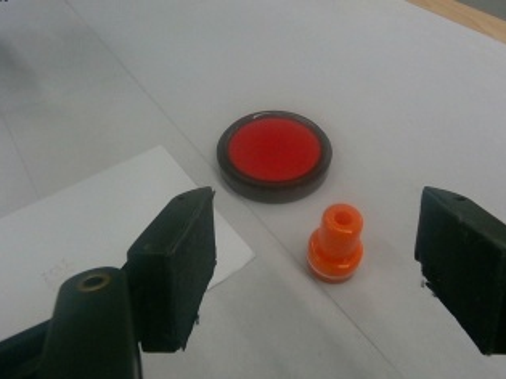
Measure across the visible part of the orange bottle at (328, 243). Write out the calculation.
Actual size ≈ 2.5 cm
Endpoints: (309, 243), (360, 243)
Size in pixels = 360 − 309 = 51 px
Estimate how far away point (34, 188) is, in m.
0.203
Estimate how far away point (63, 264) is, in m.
0.173
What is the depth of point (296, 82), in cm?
27.7
